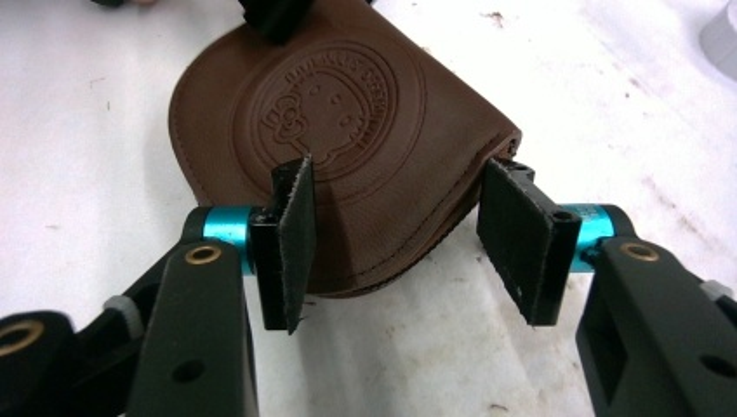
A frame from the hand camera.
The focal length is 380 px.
From where this photo was taken, how far away is point <265, 221>? (in centimeters)
=> Approx. 7.3 centimetres
From where this photo was taken, how far away is the pouch at pixel <339, 112>? (in centimeters)
=> Approx. 10.9 centimetres
From where this photo was taken, how far away is point <657, 165>? (in centimeters)
=> Approx. 15.1 centimetres
From where this photo was taken, how far away is point <226, 275>? (in centimeters)
=> Approx. 6.5 centimetres
From where this photo was taken, how far away is point <312, 18>? (in centimeters)
=> Approx. 13.1 centimetres
From where this photo was taken, how far away is point <477, 278>? (in centimeters)
=> Approx. 12.7 centimetres
Roughly how far is the pouch at pixel <339, 112> from point <312, 18> in the actual scene? (in centimeters)
=> Approx. 4.6 centimetres
Let me know the depth of point <536, 92>. (in centimeters)
=> Approx. 17.1 centimetres
